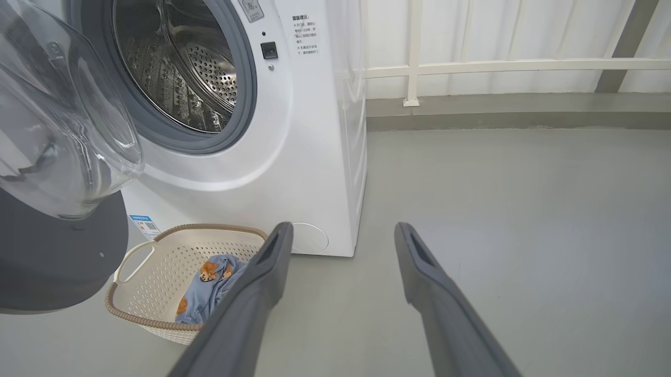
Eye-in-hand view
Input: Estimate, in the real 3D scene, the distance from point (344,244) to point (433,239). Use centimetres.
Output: Approximately 22.6 cm
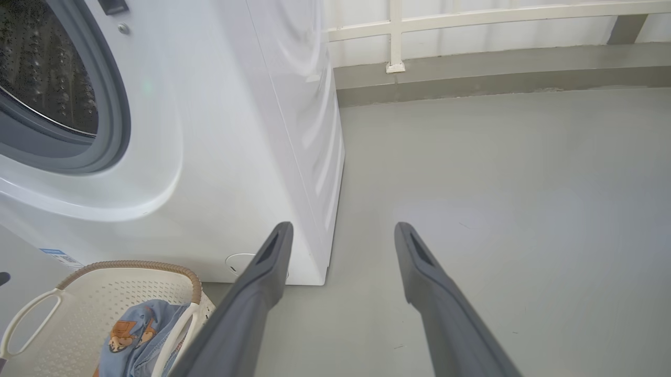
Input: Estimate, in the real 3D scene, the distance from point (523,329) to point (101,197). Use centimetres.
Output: Approximately 63.1 cm
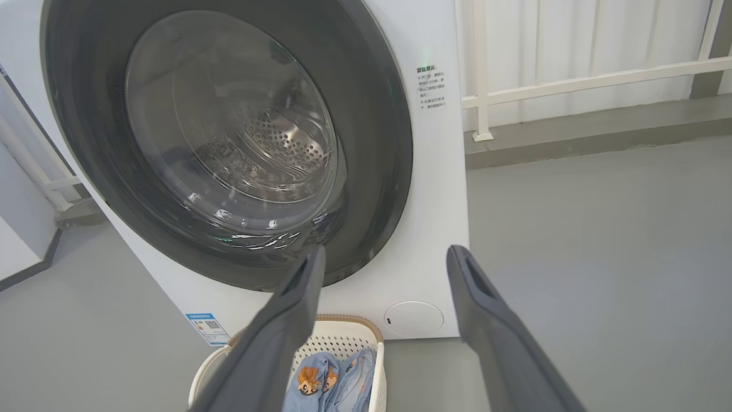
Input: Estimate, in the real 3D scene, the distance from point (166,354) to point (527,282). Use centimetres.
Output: Approximately 82.2 cm
